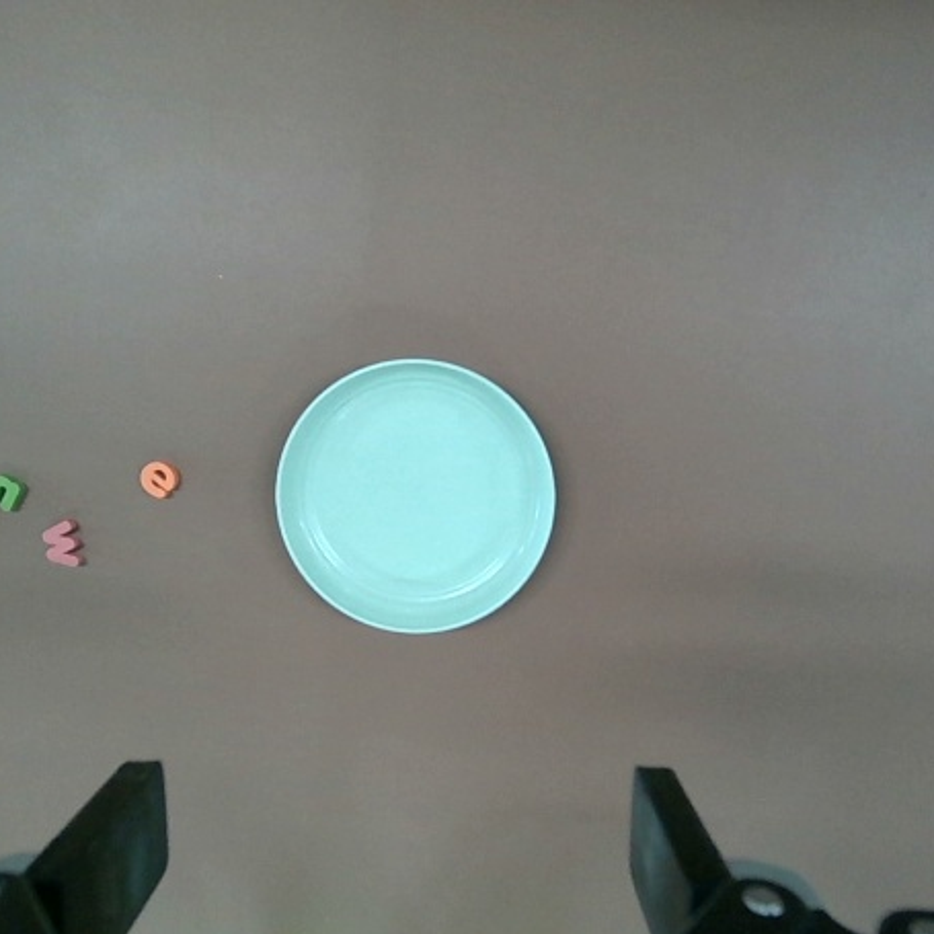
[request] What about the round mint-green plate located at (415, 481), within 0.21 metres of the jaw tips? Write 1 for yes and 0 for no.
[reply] 0
